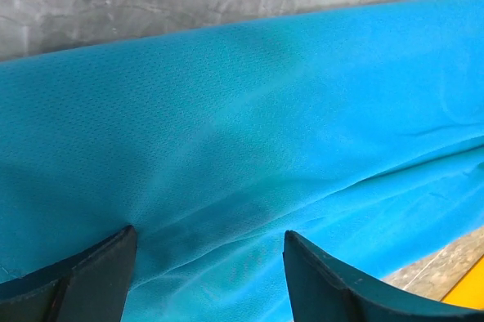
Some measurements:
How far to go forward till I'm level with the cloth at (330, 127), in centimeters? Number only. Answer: 6.0
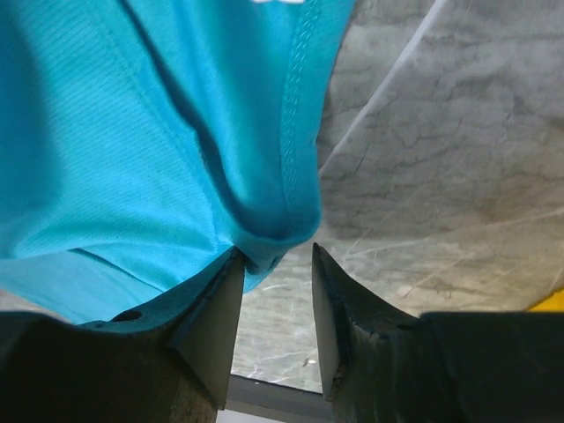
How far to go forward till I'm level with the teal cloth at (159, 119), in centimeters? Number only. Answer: 2.2
